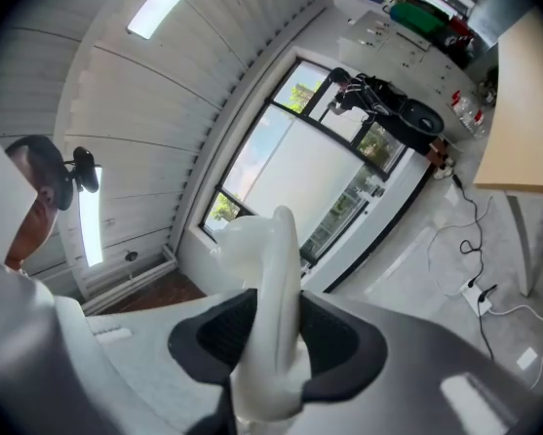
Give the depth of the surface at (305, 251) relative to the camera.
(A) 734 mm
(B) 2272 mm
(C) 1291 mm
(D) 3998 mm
(B) 2272 mm

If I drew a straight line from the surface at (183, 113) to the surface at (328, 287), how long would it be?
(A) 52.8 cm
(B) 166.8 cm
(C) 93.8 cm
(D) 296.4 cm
(D) 296.4 cm

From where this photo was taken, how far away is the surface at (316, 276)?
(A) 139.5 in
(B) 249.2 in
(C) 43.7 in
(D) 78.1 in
(D) 78.1 in

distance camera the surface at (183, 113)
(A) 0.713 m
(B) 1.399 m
(B) 1.399 m

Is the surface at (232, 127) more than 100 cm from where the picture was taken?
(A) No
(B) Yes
(B) Yes

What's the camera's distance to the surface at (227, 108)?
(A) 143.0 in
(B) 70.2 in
(B) 70.2 in

